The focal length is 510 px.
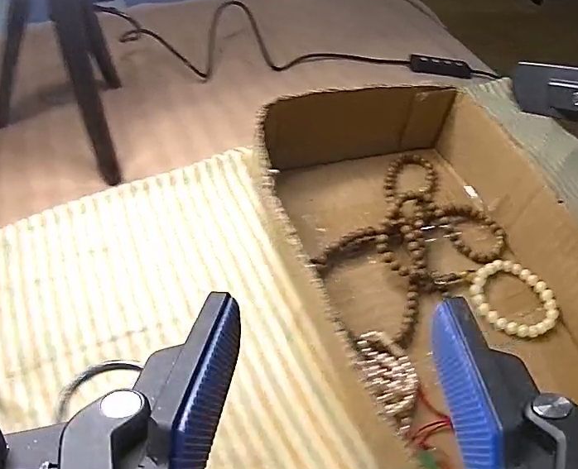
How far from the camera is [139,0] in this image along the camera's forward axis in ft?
1.73

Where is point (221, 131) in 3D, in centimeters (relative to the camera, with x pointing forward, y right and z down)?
(38.5, -5.3, -7.8)

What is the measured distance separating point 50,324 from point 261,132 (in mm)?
166

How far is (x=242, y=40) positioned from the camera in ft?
1.56

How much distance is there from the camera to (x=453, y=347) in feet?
0.33

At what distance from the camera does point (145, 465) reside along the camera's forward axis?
7.4 cm

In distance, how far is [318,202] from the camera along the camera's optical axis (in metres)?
0.34

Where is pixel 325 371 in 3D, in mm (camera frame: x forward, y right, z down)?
(269, 19, 74)

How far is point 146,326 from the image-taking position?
0.896ft

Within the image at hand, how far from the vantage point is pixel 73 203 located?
1.034ft

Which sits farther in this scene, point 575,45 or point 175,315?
point 575,45

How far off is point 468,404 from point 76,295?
0.24m

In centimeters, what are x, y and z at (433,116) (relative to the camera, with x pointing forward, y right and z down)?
(36.5, 10.8, -8.8)

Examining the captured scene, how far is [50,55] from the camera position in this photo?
42.3cm

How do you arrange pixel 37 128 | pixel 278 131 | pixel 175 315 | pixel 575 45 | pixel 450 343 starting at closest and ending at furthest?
pixel 450 343
pixel 175 315
pixel 278 131
pixel 37 128
pixel 575 45

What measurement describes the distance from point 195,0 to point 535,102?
0.46m

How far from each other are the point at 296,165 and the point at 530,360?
203 mm

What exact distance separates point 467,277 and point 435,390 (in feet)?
0.28

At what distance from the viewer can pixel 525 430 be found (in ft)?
0.25

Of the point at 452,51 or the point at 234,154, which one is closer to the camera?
the point at 234,154

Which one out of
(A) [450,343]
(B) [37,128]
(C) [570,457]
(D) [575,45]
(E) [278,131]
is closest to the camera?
(C) [570,457]

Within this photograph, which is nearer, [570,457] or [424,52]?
[570,457]

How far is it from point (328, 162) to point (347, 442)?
7.77 inches
